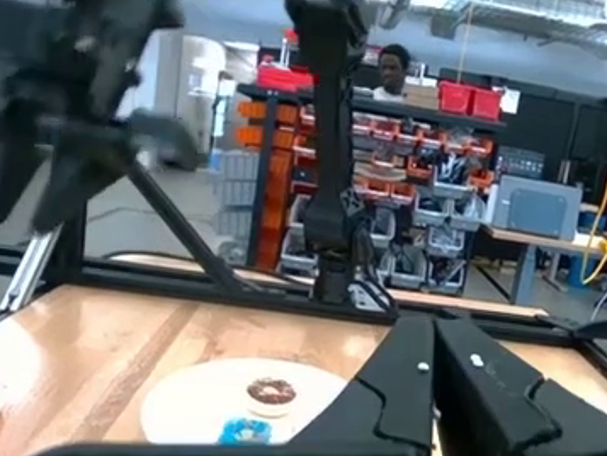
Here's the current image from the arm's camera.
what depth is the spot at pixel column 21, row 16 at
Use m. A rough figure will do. 0.35
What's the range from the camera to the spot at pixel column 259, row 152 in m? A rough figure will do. 2.67
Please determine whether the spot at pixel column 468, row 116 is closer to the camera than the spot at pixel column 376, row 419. No.
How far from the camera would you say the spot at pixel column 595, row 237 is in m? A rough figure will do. 2.31
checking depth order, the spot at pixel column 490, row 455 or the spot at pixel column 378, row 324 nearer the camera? spot at pixel column 490, row 455
